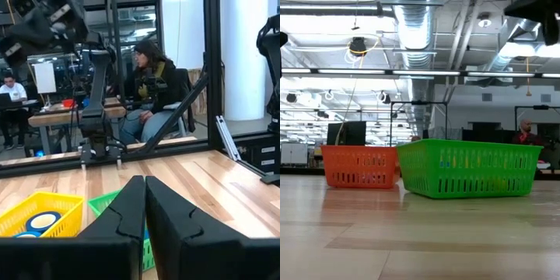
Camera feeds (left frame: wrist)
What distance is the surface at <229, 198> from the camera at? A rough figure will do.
51 cm
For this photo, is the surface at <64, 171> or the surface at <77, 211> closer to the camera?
the surface at <77, 211>
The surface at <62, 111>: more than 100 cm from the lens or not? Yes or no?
yes
